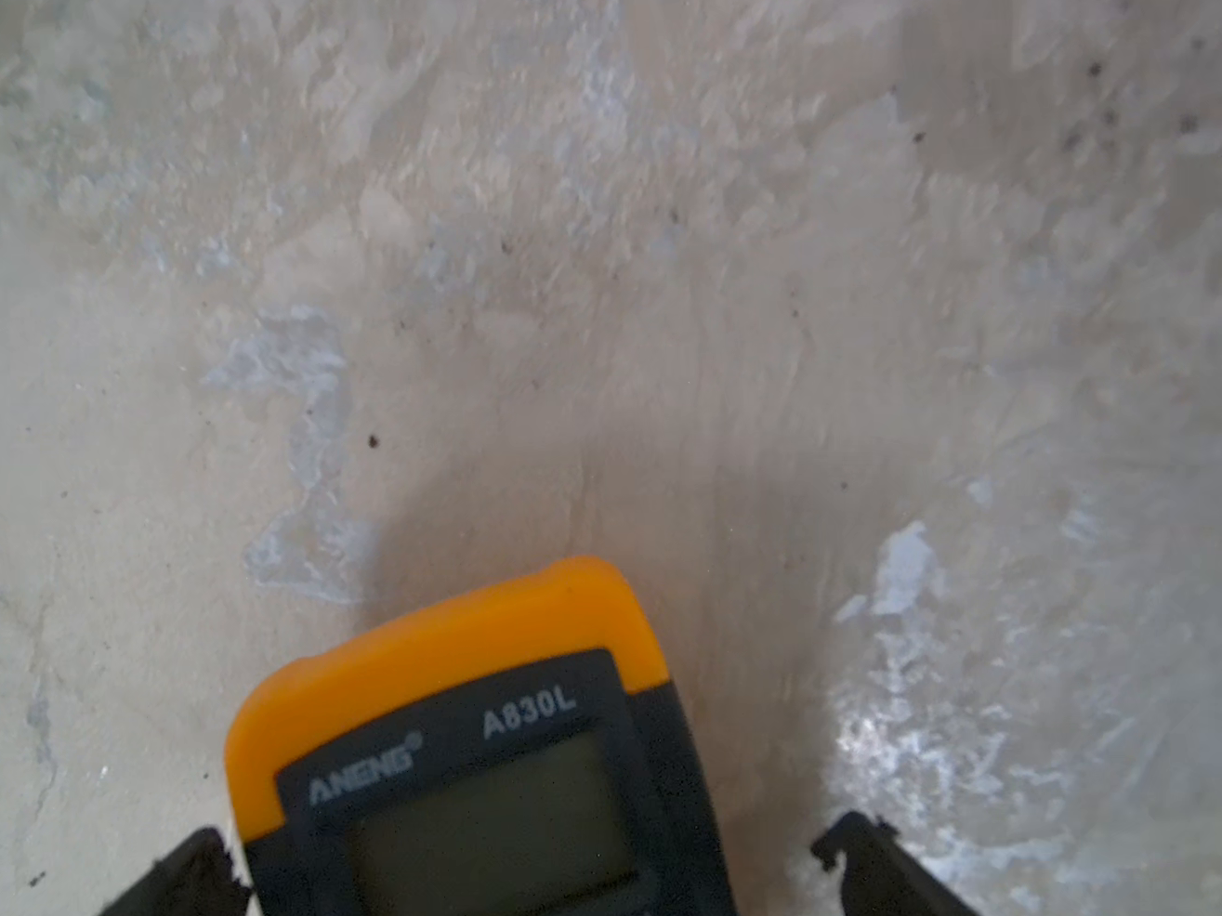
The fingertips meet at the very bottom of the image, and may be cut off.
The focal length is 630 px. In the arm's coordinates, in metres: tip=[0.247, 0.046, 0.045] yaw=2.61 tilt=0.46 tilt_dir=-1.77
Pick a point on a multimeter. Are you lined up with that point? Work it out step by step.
Multimeter: at (467, 790)
Going straight down, the gripper lands at: (537, 871)
Gap right in the image ≈ -0.009 m
Gap up in the image ≈ 0.015 m
Image right, in the arm's axes = (cos(yaw), sin(yaw)) = (cos(2.61), sin(2.61)) = (-0.862, 0.507)
Image up, in the arm's axes = (-sin(yaw), cos(yaw)) = (-0.507, -0.862)
Move = gap right * image right + gap up * image up = -0.009 * (-0.862, 0.507) + 0.015 * (-0.507, -0.862) = (0.000, -0.017) m
New position = tip + move = (0.247, 0.046) + (0.000, -0.017) = (0.247, 0.029) m
Distance to move = sqrt(0.000^2 + (-0.017)^2) = 0.017 m
Lined up (within 0.02 m)? 0.017 < 0.02, so yes
